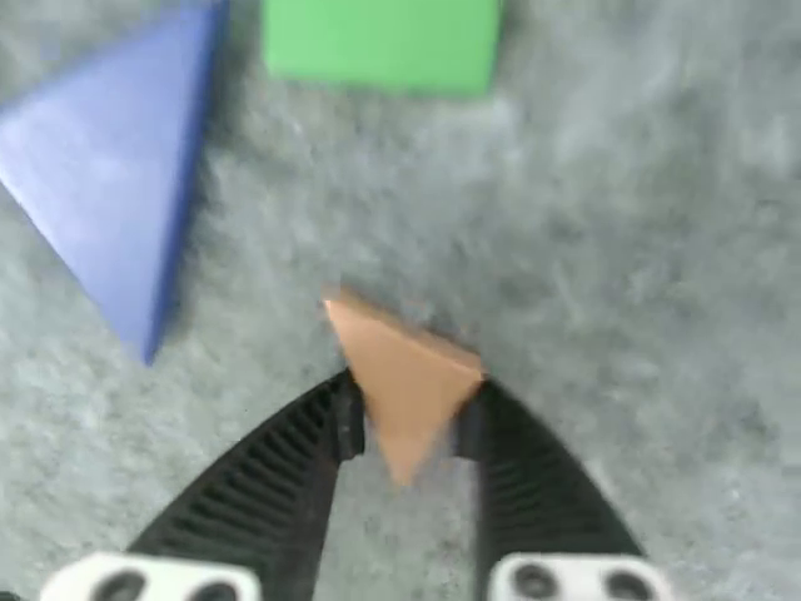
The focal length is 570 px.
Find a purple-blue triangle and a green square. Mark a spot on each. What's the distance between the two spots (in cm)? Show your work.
Purple-blue triangle: pixel (120, 227), depth ≈ 10.7 cm
Green square: pixel (381, 44), depth ≈ 9.3 cm
Gap in the image plane ≈ 5.7 cm
Depth gap = 10.7 − 9.3 = 1.4 cm
Straight-line distance = √(gap in the image plane² + depth gap²) = √(5.7² + 1.4²) = 5.9 cm
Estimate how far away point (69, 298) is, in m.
0.117
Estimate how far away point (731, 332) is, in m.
0.120
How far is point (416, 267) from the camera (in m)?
0.114
